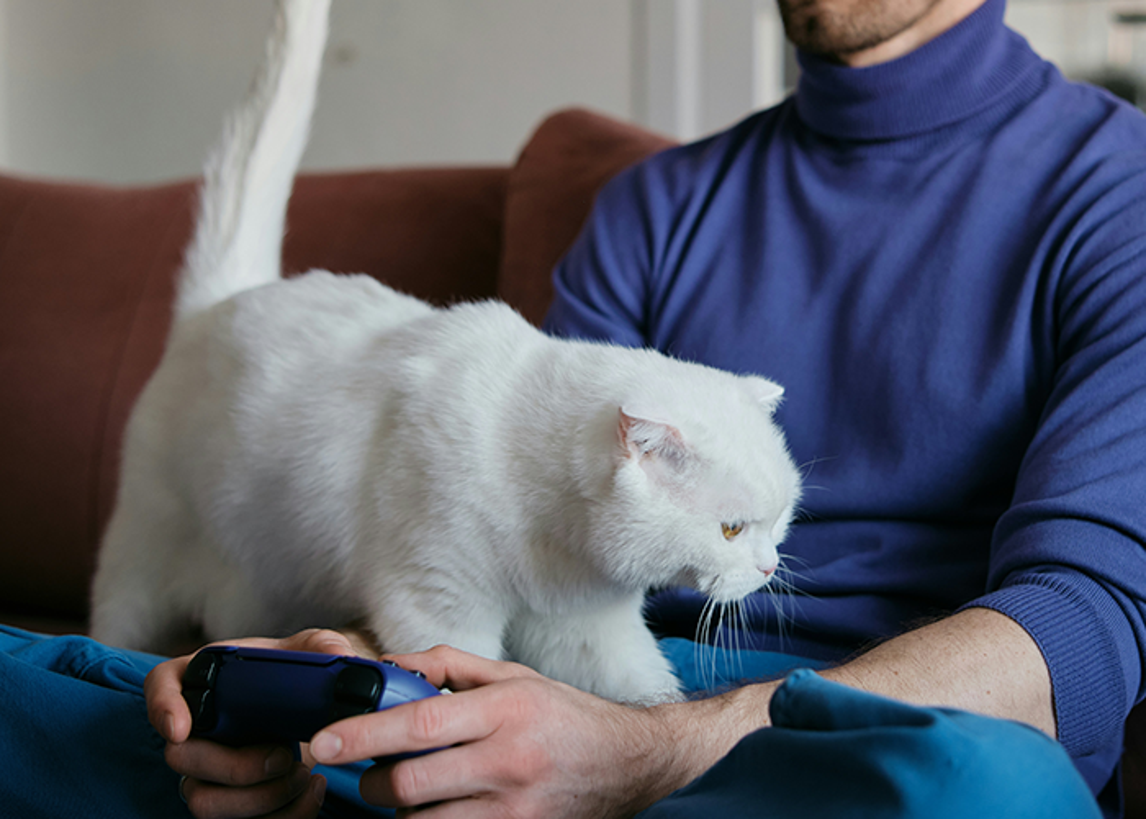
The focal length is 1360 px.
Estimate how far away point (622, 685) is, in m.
0.940
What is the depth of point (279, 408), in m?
0.966
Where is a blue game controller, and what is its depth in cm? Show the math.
Location: (288, 692)
Opposite edges: (184, 698), (436, 688)
Span in pixels = √((436 − 184)² + (698 − 688)²) = 252 px
Physical span ≈ 13.0 cm
Depth = focal length × physical span ÷ span in pixels = 1360 × 13.0 ÷ 252 = 70.2 cm
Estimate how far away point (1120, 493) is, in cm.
86.0
